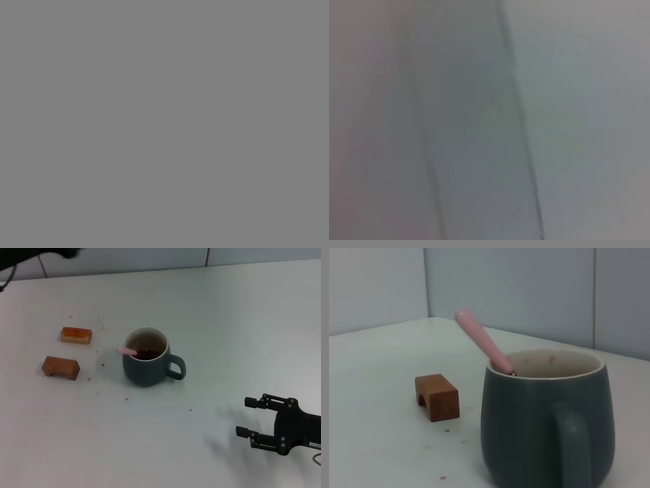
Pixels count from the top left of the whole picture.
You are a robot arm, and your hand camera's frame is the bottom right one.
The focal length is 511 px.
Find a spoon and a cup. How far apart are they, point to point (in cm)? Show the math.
Spoon: pixel (481, 340), depth ≈ 36.2 cm
Cup: pixel (545, 422), depth ≈ 31.4 cm
Offset across the image ≈ 6.2 cm
Depth offset = 36.2 - 31.4 = 4.8 cm
Distance = √(offset across the image² + depth offset²) = √(6.2² + 4.8²) = 7.8 cm
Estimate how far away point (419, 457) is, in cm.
42.4
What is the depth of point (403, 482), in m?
0.387
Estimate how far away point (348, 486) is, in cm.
38.6
